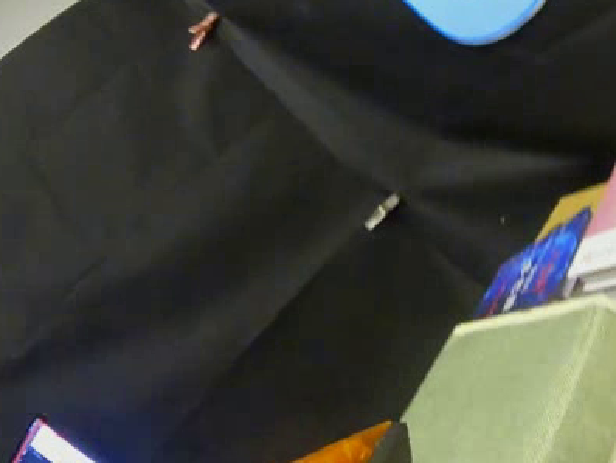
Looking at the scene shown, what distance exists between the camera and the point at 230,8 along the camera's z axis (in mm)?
1232

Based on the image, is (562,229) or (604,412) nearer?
(604,412)

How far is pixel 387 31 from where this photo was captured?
932 millimetres

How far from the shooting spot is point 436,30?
2.769ft

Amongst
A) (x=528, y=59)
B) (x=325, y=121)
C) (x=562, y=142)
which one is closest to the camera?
(x=528, y=59)

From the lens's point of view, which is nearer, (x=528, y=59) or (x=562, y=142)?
(x=528, y=59)

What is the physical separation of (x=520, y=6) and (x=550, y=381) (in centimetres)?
67.5

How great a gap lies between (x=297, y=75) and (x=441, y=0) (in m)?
0.517

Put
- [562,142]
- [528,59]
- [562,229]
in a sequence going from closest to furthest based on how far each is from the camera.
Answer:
1. [562,229]
2. [528,59]
3. [562,142]

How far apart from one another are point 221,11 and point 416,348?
1111mm

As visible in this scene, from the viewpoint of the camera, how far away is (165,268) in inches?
45.39

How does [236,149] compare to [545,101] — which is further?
[236,149]

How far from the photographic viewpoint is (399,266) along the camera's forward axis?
1215 millimetres

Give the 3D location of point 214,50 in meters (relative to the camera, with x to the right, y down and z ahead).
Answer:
(-0.302, -0.548, 1.338)

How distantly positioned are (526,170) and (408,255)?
378 mm

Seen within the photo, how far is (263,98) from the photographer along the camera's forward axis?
1.311 metres

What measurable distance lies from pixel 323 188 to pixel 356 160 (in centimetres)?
11.2

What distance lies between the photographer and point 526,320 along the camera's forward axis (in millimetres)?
368

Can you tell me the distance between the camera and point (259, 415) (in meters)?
1.075

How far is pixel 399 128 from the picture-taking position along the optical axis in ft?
3.848

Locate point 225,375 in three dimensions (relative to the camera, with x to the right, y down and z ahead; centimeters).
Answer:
(-20.7, 35.2, 109.9)

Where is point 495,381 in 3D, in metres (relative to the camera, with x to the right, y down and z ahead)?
(0.130, 0.128, 0.341)

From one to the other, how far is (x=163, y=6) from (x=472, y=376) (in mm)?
1445
